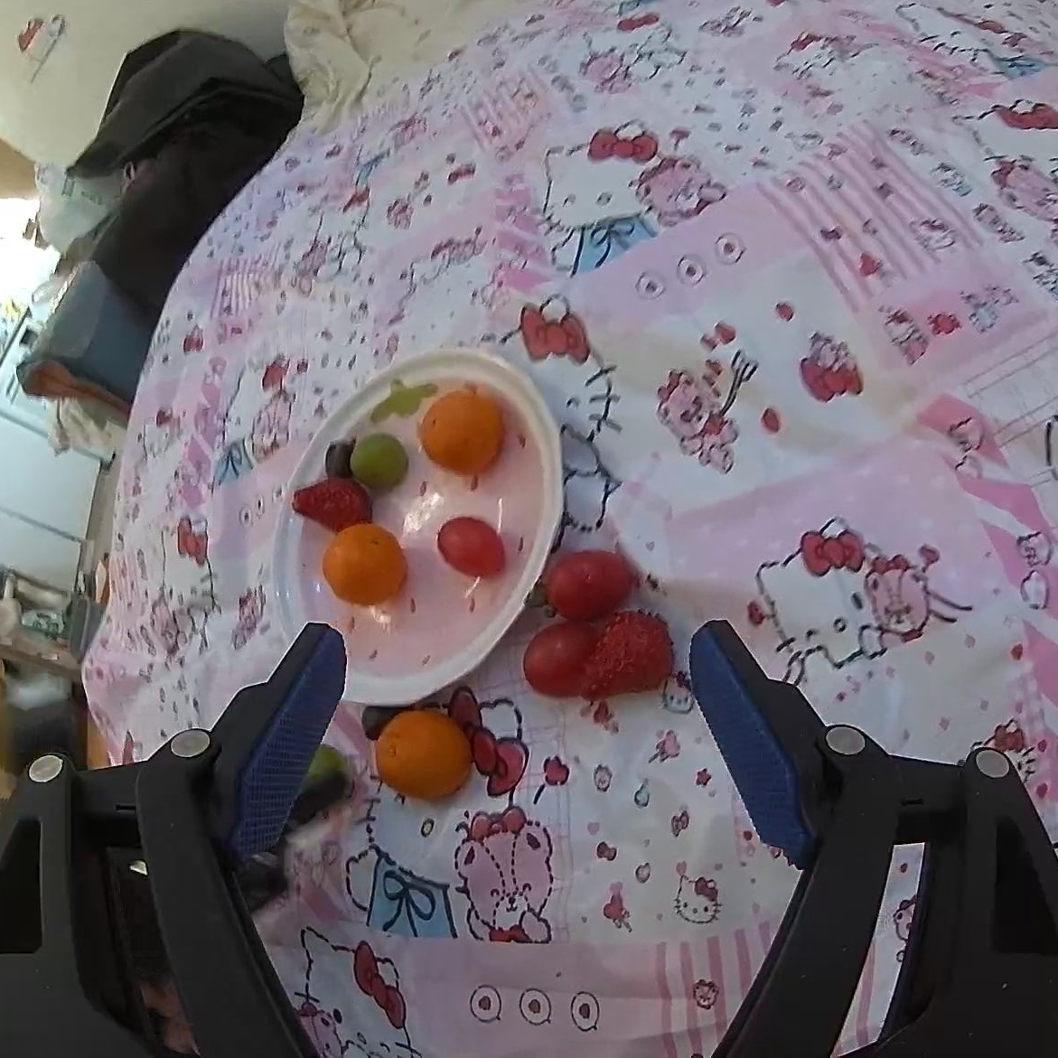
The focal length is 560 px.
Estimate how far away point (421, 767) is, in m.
0.214
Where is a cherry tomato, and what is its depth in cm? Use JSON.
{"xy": [472, 546], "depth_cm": 25.9}
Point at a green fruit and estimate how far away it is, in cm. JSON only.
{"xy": [376, 460], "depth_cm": 32.0}
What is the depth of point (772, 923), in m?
0.125
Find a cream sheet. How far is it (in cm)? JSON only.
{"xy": [360, 32], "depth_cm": 90.6}
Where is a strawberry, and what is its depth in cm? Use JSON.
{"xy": [631, 656], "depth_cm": 19.2}
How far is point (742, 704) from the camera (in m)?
0.085
